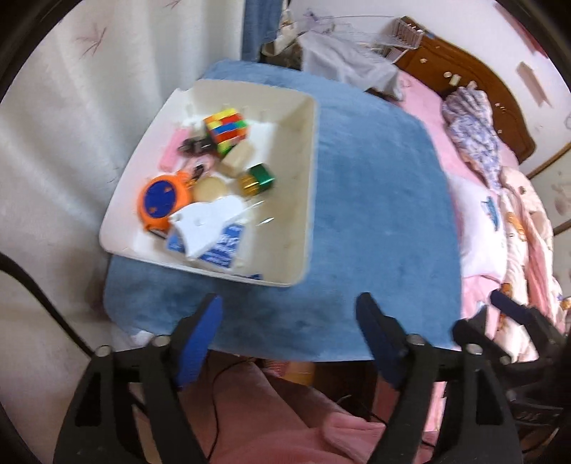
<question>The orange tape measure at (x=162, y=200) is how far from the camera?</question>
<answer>Approximately 274 millimetres.</answer>
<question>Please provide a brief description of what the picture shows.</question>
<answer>A wide-angle view looks down on a white bin of assorted small objects resting on a blue surface, with black gripper parts in the foreground and a bed with pink bedding to the right.</answer>
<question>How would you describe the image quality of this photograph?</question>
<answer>The image is somewhat soft and low in resolution, with wide-angle distortion and dark corners.</answer>
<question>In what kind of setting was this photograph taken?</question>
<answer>A bedroom</answer>
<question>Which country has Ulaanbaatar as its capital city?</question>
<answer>Ulaanbaatar is the capital city of Mongolia.</answer>
